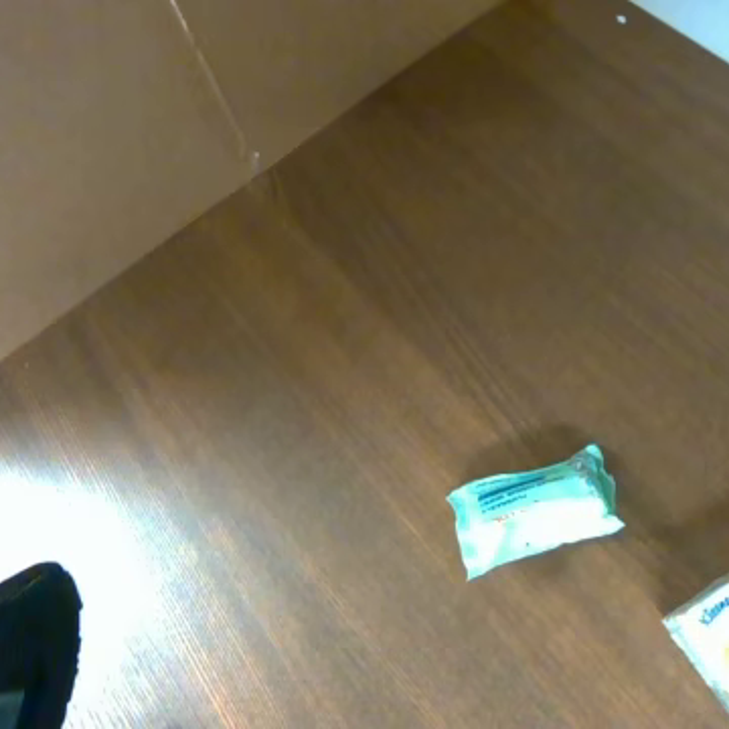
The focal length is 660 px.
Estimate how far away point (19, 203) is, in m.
0.509
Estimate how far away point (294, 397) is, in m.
0.549
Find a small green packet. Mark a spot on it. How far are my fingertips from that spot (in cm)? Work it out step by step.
Where the fingertips would meet: pixel (440, 599), depth ≈ 9.5 cm
Small green packet: pixel (529, 513), depth ≈ 45.1 cm
Ahead = object depth - fingertip depth = 45.1 - 9.5 = 35.6 cm
Right of the fingertips ≈ 5.7 cm
Down from the fingertips ≈ 6.7 cm
Straight-line distance = √(ahead² + right² + down²) = √(35.6² + 5.7² + 6.7²) = 36.7 cm
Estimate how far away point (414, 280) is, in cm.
58.2
